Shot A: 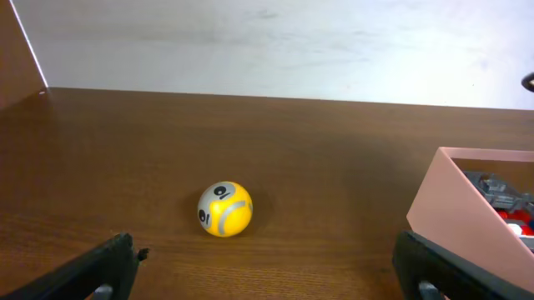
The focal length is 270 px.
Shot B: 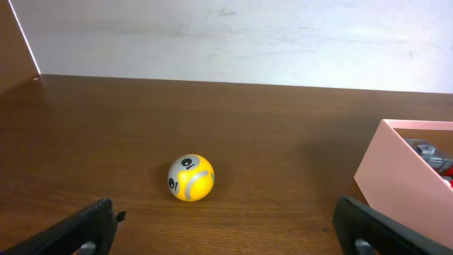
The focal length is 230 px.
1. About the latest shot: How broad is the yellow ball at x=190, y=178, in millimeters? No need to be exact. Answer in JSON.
{"answer_mm": 57}
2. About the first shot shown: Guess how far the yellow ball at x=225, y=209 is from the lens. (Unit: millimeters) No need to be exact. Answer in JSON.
{"answer_mm": 273}
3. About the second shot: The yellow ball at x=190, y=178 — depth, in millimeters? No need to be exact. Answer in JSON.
{"answer_mm": 267}
